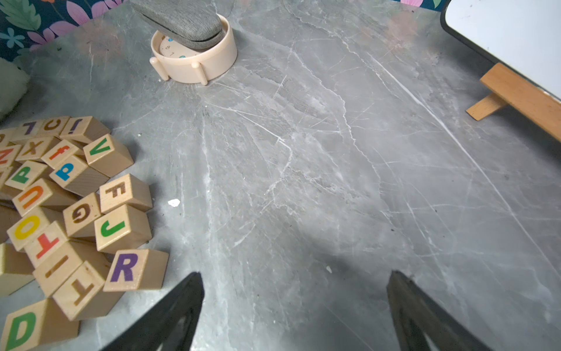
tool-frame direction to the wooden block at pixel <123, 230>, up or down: Down.
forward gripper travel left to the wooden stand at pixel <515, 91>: 0.15 m.
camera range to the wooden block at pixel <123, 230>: 0.18 m.
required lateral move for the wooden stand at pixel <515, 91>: Right.
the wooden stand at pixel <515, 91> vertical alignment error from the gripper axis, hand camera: Up by 0.07 m.
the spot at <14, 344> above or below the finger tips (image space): Below.
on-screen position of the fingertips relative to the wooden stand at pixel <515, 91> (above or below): Below.
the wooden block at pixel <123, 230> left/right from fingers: Left by 0.15 m.
